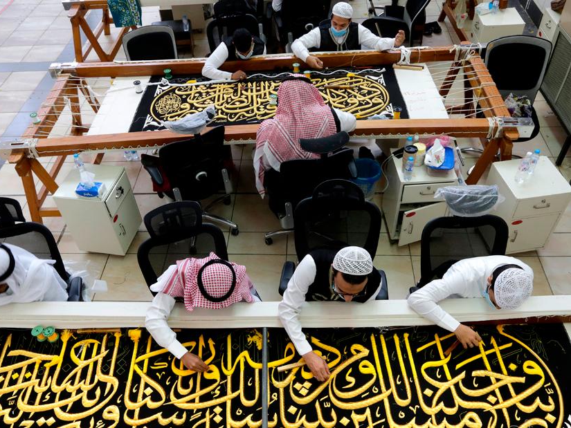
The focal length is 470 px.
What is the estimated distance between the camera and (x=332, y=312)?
2.25 metres

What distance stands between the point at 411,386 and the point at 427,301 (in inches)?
15.1

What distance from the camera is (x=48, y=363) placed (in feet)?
7.10

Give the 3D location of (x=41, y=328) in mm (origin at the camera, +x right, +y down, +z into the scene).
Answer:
(-1175, 552, 2219)

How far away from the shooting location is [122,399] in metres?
2.05

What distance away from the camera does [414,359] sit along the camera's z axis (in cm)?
218

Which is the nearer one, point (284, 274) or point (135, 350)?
point (135, 350)

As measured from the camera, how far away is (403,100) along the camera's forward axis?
402cm

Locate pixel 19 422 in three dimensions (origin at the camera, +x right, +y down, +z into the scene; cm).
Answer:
(-115, 90, 199)

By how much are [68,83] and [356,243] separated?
315 centimetres

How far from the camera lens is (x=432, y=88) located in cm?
414

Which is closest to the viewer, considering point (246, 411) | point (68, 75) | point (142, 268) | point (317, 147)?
point (246, 411)

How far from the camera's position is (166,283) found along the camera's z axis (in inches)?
86.8

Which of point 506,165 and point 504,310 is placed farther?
point 506,165

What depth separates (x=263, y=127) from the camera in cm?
347

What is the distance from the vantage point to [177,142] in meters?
3.34

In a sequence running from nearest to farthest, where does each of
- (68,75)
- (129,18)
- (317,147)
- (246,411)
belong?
(246,411), (317,147), (68,75), (129,18)

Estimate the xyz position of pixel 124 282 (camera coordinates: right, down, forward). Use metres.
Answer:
(-1.25, 0.53, 3.61)

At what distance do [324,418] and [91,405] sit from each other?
3.30ft

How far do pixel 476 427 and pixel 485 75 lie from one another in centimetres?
308

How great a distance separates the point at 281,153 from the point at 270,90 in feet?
3.34

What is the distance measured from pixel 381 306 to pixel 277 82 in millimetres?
2627

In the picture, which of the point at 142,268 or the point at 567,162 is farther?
the point at 567,162
